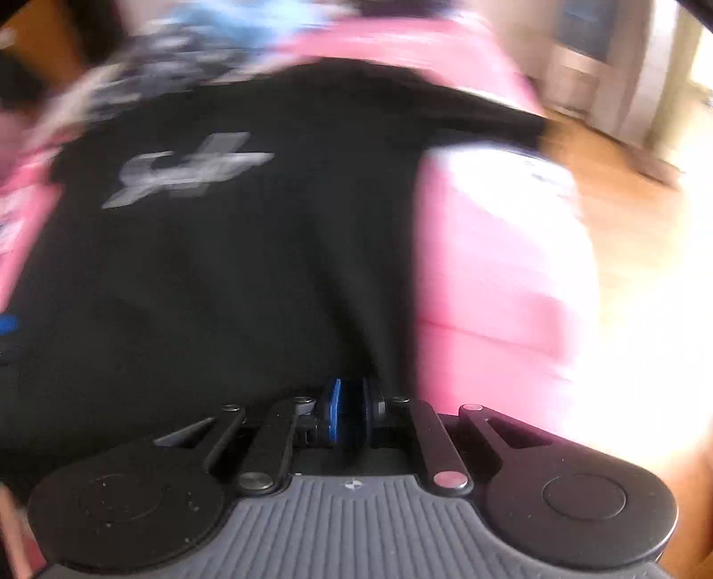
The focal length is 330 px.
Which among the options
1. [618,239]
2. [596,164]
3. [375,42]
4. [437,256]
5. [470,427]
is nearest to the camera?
[470,427]

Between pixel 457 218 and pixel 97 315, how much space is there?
0.27 meters

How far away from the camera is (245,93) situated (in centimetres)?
34.2

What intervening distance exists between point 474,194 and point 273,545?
0.813 feet

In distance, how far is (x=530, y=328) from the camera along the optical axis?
0.18 meters

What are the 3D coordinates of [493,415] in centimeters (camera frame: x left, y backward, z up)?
(-3.7, -8.1, -2.9)

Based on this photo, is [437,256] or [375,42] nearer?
[437,256]

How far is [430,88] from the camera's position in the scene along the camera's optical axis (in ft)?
0.97

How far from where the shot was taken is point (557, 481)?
0.05m

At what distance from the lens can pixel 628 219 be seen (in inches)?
33.89

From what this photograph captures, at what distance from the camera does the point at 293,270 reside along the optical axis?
200mm

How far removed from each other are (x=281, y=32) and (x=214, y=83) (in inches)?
5.92

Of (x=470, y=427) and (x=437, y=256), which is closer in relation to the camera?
(x=470, y=427)

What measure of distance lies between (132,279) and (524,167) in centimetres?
33.3

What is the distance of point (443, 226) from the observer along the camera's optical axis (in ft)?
0.69

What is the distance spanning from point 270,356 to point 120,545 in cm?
14.3

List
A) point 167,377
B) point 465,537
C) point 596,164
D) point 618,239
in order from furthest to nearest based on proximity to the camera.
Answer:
point 596,164 → point 618,239 → point 167,377 → point 465,537

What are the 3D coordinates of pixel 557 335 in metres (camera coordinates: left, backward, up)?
(-0.124, -0.176, -0.017)

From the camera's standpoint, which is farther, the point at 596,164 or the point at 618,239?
the point at 596,164

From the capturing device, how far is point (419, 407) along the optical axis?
90 mm

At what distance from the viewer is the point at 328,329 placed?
181mm

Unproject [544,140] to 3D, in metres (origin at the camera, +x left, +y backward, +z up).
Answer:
(-0.183, -0.254, 0.160)

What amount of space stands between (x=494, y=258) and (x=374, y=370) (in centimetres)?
10.9
